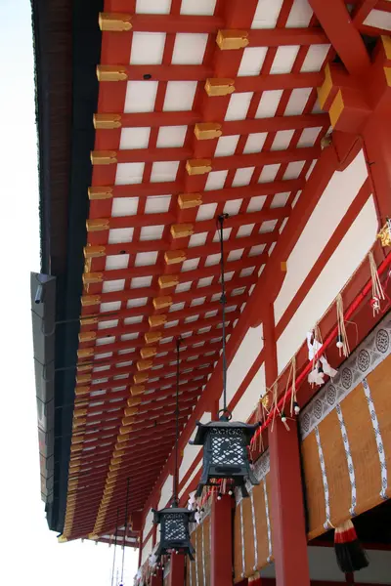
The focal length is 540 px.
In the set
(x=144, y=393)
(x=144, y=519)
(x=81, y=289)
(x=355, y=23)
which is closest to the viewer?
(x=355, y=23)

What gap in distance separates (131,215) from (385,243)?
220 centimetres

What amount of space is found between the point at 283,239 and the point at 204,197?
40.6 inches

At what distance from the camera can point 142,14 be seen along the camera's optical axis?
300 cm

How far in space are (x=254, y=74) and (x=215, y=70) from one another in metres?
0.29

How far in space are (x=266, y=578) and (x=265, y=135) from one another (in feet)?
14.6

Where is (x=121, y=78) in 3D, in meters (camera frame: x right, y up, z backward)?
(-0.43, 1.26, -3.16)

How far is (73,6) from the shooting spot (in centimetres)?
278

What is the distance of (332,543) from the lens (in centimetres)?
514

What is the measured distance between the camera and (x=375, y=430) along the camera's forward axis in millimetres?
3354

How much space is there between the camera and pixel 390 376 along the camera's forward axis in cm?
325

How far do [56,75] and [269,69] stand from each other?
54.0 inches

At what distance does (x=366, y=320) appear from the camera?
3393 mm

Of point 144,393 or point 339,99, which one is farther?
point 144,393

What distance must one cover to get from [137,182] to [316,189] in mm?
1421

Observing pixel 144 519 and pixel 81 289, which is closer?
pixel 81 289

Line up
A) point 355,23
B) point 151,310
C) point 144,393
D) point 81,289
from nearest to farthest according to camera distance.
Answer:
point 355,23
point 81,289
point 151,310
point 144,393

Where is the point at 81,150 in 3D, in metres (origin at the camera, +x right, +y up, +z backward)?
(-0.76, 0.95, -3.59)

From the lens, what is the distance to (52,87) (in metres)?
3.13

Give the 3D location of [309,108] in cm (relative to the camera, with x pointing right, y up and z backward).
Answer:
(83, 135, -396)

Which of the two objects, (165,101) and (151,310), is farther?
(151,310)

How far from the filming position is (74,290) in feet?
15.9

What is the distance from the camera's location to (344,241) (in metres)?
3.79
